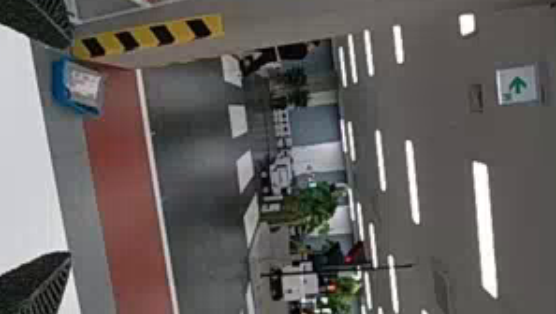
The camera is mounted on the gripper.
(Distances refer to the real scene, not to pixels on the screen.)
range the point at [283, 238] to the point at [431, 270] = 418 centimetres
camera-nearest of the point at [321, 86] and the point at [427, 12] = the point at [427, 12]
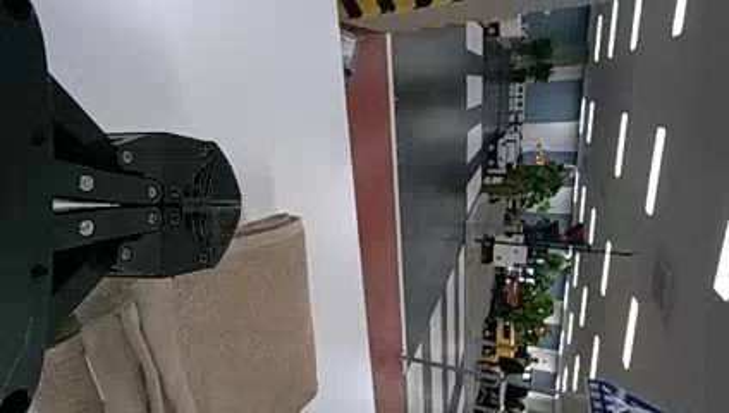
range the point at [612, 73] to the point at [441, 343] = 743 centimetres
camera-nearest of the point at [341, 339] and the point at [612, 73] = the point at [341, 339]
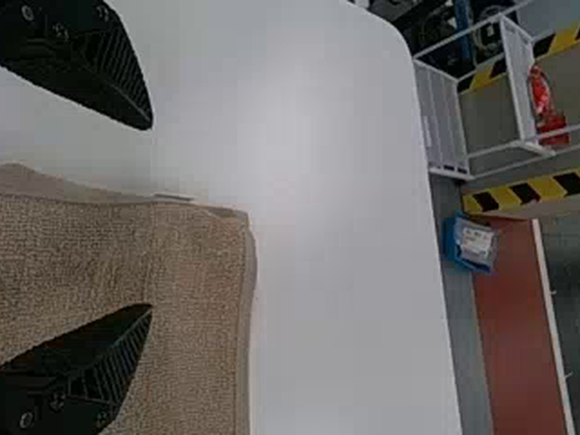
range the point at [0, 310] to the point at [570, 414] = 313 centimetres
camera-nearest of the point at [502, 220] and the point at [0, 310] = the point at [0, 310]
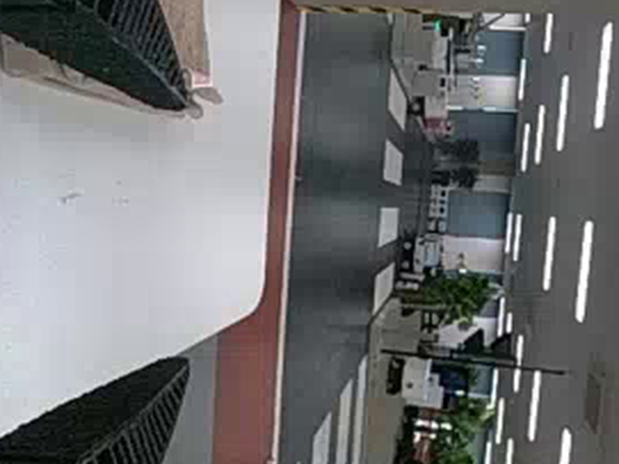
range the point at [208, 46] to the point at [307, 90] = 303 centimetres
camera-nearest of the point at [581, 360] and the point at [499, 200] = the point at [581, 360]
